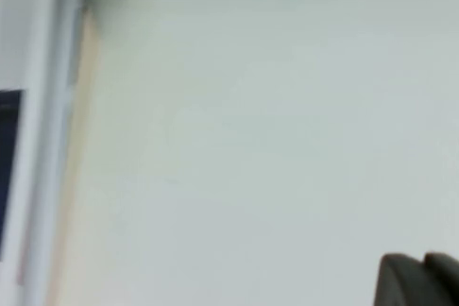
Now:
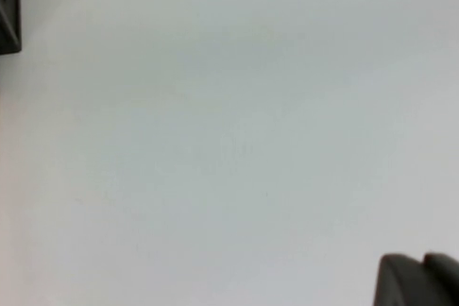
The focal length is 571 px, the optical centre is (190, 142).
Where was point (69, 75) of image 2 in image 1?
[184, 28]
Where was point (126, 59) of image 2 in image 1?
[253, 19]
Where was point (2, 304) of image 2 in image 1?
[79, 288]
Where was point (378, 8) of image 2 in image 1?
out of view
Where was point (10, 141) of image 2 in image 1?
[107, 98]
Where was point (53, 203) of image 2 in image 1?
[148, 181]
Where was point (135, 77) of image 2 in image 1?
[261, 44]
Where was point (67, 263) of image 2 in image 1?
[156, 255]
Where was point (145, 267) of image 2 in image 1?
[244, 276]
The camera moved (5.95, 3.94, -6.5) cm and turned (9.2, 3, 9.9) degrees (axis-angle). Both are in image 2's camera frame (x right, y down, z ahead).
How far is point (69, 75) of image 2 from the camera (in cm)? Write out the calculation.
Same point in image 1: (184, 28)
Lens distortion: small
Without the rotation = (184, 28) rotated by (-9.2, -3, -9.9) degrees = (143, 126)
Disparity in x = 143 - 69 = 74 px
Pixels from centre = 143 - 190 = -47 px
Depth = (focal length * move right - pixels from centre * move ahead) / disparity = (571 * 5.95 - (-47) * (-6.5)) / 74 = (3397.45 - 305.5) / 74 = 3091.95 / 74 = 41.8 cm
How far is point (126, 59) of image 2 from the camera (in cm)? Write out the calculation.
Same point in image 1: (253, 19)
Lens distortion: small
Without the rotation = (253, 19) rotated by (-9.2, -3, -9.9) degrees = (208, 106)
Disparity in x = 208 - 126 = 82 px
Pixels from centre = 208 - 190 = 18 px
Depth = (focal length * move right - pixels from centre * move ahead) / disparity = (571 * 5.95 - 18 * (-6.5)) / 82 = (3397.45 - (-117)) / 82 = 3514.45 / 82 = 42.9 cm
